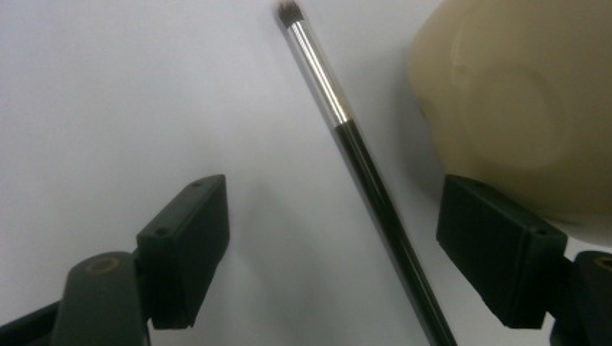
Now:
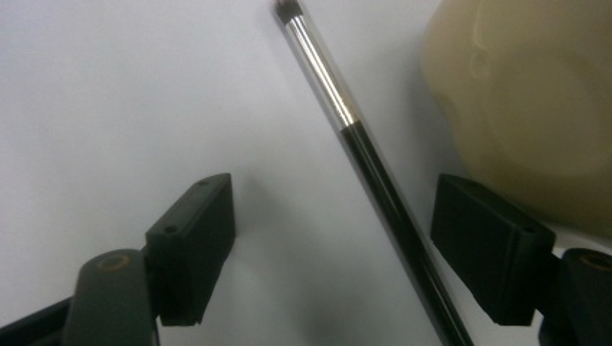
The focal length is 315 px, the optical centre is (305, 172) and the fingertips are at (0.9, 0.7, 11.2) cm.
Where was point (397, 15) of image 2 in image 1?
[387, 26]
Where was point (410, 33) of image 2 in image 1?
[398, 43]
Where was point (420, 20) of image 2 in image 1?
[408, 32]
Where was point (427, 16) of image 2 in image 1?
[413, 28]
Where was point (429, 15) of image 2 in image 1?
[414, 27]
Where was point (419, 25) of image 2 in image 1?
[406, 36]
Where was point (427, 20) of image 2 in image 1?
[413, 32]
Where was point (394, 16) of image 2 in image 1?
[385, 27]
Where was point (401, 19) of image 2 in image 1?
[391, 30]
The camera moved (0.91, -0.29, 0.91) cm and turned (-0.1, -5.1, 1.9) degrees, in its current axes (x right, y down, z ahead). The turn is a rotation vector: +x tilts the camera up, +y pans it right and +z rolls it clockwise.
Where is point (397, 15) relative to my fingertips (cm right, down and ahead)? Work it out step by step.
Same point in image 1: (387, 26)
Lens distortion: small
Corrected for the turn = (387, 26) rotated by (0.1, 5.1, -1.9) degrees = (413, 18)
Parallax in x = 413 − 397 = 16 px
Pixels from centre = 413 − 305 = 108 px
Depth = (focal length × move right − pixels from centre × move ahead) / parallax = (315 × 0.91 − 108 × 0.91) / 16 = (286.65 − 98.28) / 16 = 188.37 / 16 = 11.8 cm
Right of the camera = (x − centre x) × depth / focal length = (397 − 305) × 11.8 / 315 = 3.4 cm
Down from the camera = (y − centre y) × depth / focal length = (15 − 172) × 11.8 / 315 = -5.9 cm
Offset = (right, down, depth) − fingertips = (3.4, -5.9, 11.8) − (0.9, 0.7, 11.2) = (2.5, -6.6, 0.6) cm
If I closed now, would that point be between the fingertips? no
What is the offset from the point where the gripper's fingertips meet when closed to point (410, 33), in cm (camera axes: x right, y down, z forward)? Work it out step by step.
Same point in image 1: (398, 43)
Lens distortion: small
Corrected for the turn = (398, 43) rotated by (0.1, 5.1, -1.9) degrees = (425, 35)
Parallax in x = 425 − 410 = 15 px
Pixels from centre = 425 − 305 = 120 px
Depth = (focal length × move right − pixels from centre × move ahead) / parallax = (315 × 0.91 − 120 × 0.91) / 15 = (286.65 − 109.2) / 15 = 177.45 / 15 = 11.8 cm
Right of the camera = (x − centre x) × depth / focal length = (410 − 305) × 11.8 / 315 = 3.9 cm
Down from the camera = (y − centre y) × depth / focal length = (33 − 172) × 11.8 / 315 = -5.2 cm
Offset = (right, down, depth) − fingertips = (3.9, -5.2, 11.8) − (0.9, 0.7, 11.2) = (3.0, -5.9, 0.6) cm
If I closed now, would that point be between the fingertips? no
